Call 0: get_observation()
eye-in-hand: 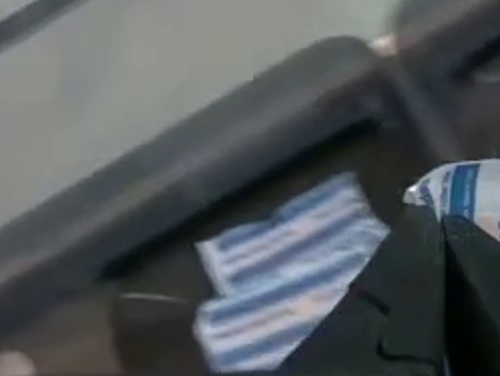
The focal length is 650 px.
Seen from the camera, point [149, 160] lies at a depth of 30.6 cm.
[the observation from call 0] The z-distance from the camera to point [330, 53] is 27.2 cm.
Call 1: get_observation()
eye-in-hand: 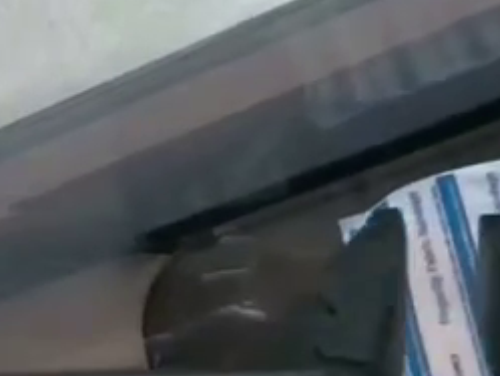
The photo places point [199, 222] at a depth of 17.3 cm.
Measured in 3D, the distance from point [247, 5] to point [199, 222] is 99.2 cm.
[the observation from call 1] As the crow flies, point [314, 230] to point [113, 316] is 5.9 cm.
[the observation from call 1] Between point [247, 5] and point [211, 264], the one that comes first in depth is point [211, 264].
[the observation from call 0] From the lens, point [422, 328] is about 6.7 cm away.
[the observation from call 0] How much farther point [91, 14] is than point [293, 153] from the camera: 125.6 cm.
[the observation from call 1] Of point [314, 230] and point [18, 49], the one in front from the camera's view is point [314, 230].
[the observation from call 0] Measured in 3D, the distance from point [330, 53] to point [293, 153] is 6.5 cm.
